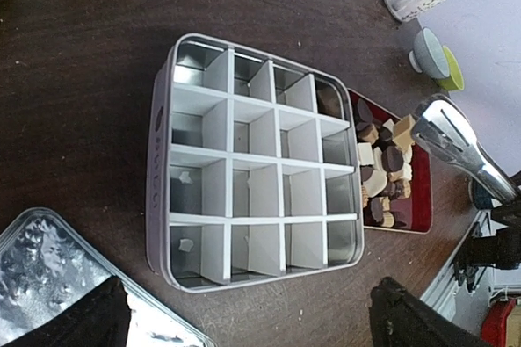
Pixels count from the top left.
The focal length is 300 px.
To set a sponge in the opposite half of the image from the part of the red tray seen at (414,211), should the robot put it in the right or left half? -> left
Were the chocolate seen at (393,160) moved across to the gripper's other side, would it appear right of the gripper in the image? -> no
